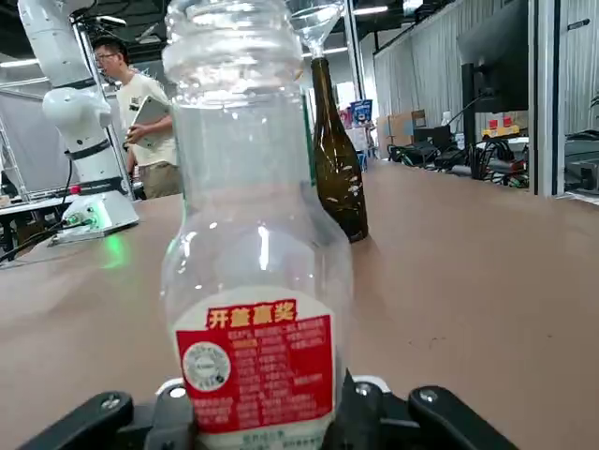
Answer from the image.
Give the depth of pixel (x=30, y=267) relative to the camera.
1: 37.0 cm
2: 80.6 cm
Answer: 2
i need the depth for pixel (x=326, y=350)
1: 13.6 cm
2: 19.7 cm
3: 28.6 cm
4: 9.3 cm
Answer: 4
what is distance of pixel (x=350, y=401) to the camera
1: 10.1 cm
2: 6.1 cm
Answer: 1
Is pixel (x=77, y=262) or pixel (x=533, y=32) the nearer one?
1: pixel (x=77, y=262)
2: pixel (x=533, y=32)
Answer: 2
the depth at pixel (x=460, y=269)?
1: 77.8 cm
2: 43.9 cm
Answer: 2
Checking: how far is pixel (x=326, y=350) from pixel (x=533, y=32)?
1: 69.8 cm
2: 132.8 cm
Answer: 1
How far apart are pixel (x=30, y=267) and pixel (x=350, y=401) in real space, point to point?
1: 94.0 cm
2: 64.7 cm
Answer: 1
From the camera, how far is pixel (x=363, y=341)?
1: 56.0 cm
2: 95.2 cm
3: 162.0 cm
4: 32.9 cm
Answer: 4
